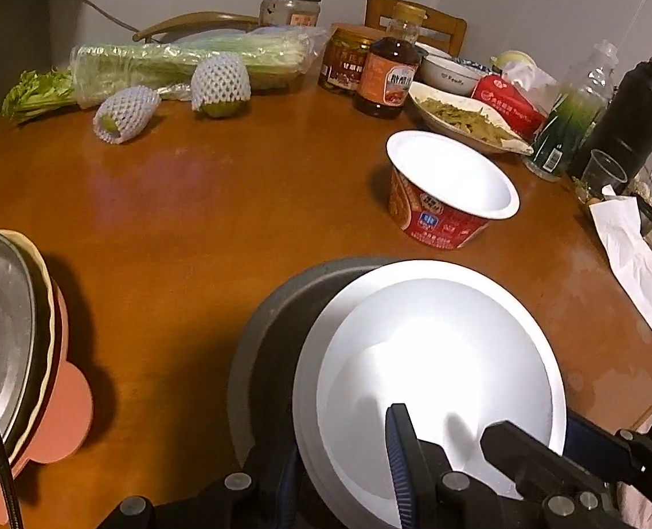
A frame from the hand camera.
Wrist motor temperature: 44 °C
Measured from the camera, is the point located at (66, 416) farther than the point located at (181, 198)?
No
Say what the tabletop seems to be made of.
Wood
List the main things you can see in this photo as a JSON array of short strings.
["table", "white bowl", "dark grey round container", "red and white instant food tub", "bottle of dark liquid", "jar", "clear plastic bottle", "dish of food", "green vegetables in plastic wrap", "two fruits in foam nets", "pink pan or tray with stacked items", "white tissue", "chair", "black gripper"]
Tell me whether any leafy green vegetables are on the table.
Yes, there are.
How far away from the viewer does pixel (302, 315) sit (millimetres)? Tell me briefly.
Looks like 148 millimetres.
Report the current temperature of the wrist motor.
44 °C
